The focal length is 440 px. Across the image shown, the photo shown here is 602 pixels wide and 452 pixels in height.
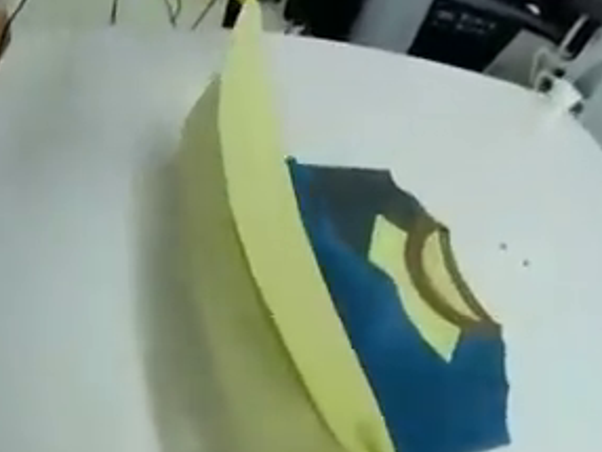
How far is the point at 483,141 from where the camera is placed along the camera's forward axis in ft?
2.103

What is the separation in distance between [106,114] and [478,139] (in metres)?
0.527

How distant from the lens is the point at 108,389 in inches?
10.16

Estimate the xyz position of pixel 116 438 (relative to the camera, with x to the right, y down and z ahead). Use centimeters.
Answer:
(-12.0, 12.7, 23.8)

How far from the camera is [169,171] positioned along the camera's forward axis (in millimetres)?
411

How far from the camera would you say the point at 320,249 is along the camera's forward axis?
14.86 inches

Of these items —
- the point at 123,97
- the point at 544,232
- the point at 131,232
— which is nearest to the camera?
the point at 131,232

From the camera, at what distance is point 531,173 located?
0.629 metres

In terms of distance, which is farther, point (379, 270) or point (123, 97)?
point (123, 97)

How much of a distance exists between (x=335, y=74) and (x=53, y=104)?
0.401 m

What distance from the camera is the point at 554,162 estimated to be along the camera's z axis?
2.275ft

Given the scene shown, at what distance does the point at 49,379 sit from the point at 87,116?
292mm

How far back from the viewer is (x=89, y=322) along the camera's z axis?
0.287 metres

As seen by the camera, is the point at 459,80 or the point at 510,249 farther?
the point at 459,80

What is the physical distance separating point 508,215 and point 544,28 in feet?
7.120

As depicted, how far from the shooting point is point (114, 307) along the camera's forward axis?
301 millimetres

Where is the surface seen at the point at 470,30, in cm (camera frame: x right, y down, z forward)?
(84.7, -106.1, 207.5)

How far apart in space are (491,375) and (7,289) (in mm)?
398

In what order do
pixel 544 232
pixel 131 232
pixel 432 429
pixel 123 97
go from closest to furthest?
pixel 432 429
pixel 131 232
pixel 123 97
pixel 544 232

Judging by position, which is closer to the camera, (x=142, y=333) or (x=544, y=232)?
(x=142, y=333)

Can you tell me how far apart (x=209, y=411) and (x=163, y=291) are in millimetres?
98

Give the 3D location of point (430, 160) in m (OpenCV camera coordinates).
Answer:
(0.165, -0.086, 0.554)

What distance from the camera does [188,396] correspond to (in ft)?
0.889
